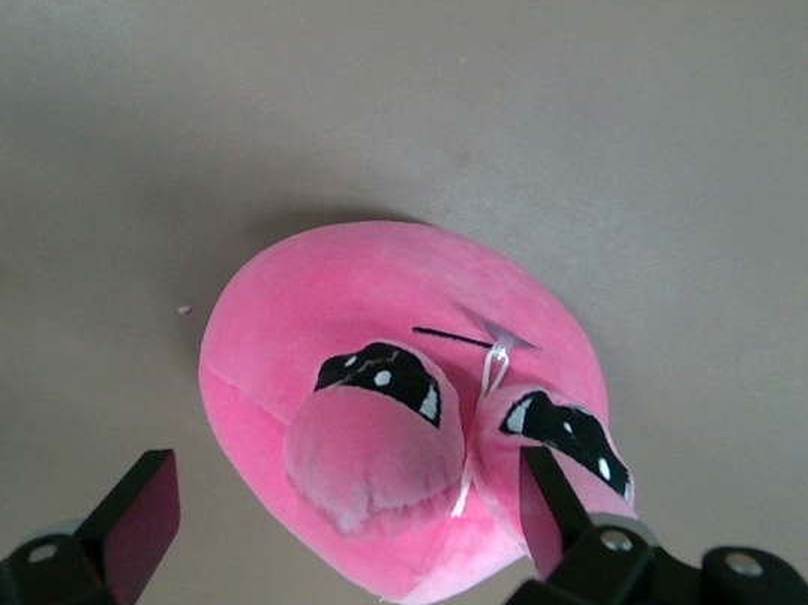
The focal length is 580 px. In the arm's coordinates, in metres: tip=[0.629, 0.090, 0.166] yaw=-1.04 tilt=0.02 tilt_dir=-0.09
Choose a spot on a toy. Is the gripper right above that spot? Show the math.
Toy: at (384, 411)
Going straight down, the gripper lands at: (349, 458)
Error right in the image ~ 0.010 m
Error up in the image ~ 0.016 m
Image right, in the arm's axes = (cos(yaw), sin(yaw)) = (cos(-1.04), sin(-1.04)) = (0.506, -0.862)
Image up, in the arm's axes = (-sin(yaw), cos(yaw)) = (0.862, 0.506)
Move = error right * image right + error up * image up = 0.010 * (0.506, -0.862) + 0.016 * (0.862, 0.506) = (0.019, -0.001) m
Target = tip + move = (0.629, 0.090) + (0.019, -0.001) = (0.648, 0.089) m
Distance to move = sqrt(0.019**2 + (-0.001)**2) = 0.019 m
Lined up (within 0.02 m)? 0.019 < 0.02, so yes
